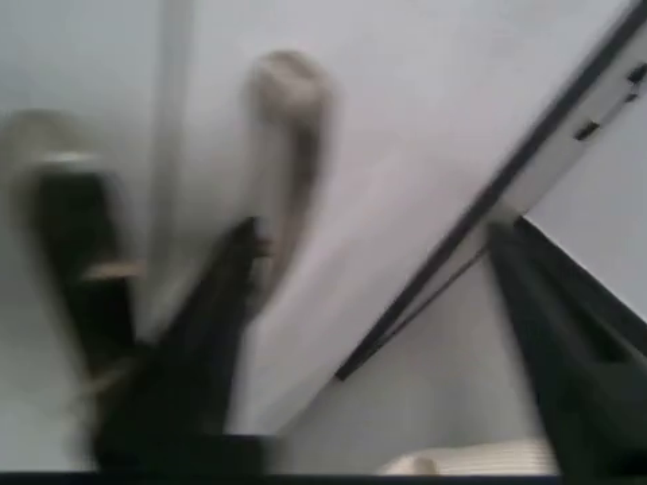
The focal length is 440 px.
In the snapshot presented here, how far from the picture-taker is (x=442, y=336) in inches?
33.01

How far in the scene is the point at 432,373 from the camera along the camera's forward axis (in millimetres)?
778

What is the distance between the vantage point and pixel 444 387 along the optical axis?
76.4 centimetres

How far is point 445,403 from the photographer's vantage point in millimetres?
742

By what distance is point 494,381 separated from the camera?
800 millimetres

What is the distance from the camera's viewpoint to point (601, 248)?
36.07 inches

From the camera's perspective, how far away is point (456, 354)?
816mm
